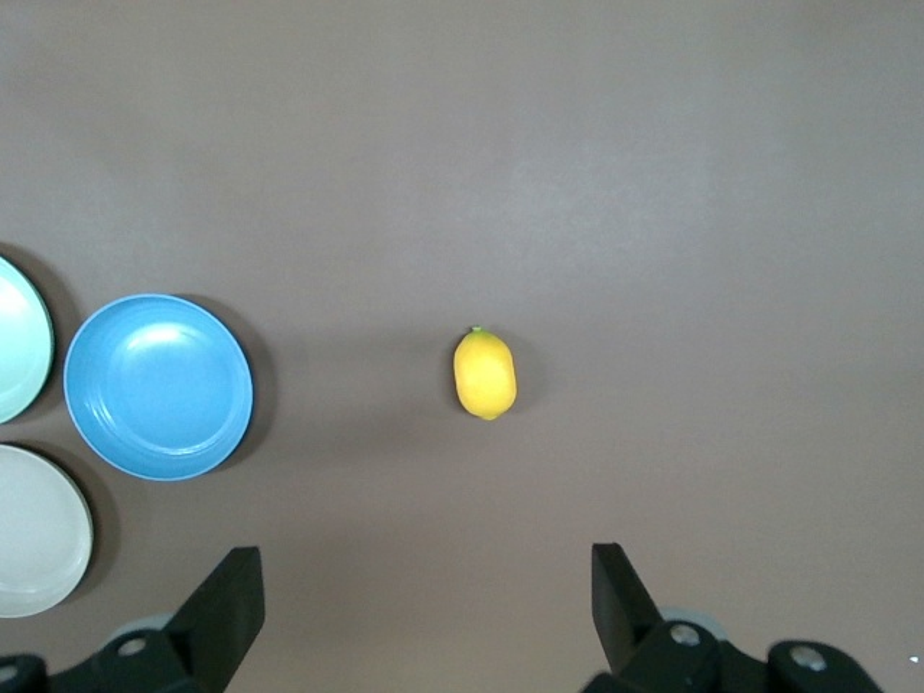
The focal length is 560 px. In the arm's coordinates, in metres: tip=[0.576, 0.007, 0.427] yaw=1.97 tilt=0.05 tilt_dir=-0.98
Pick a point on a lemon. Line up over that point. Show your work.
Lemon: pixel (482, 364)
Going straight down, the gripper lands at: (468, 363)
Offset right in the image ~ 0.013 m
Offset up in the image ~ 0.000 m
Image right, in the arm's axes = (cos(yaw), sin(yaw)) = (cos(1.97), sin(1.97)) = (-0.389, 0.921)
Image up, in the arm's axes = (-sin(yaw), cos(yaw)) = (-0.921, -0.389)
Move = offset right * image right + offset up * image up = 0.013 * (-0.389, 0.921) + 0.000 * (-0.921, -0.389) = (-0.005, 0.012) m
Goal = tip + move = (0.576, 0.007) + (-0.005, 0.012) = (0.571, 0.019) m
Length of the move = sqrt((-0.005)**2 + 0.012**2) = 0.013 m
Already lined up (within 0.02 m)? 0.013 < 0.02, so yes
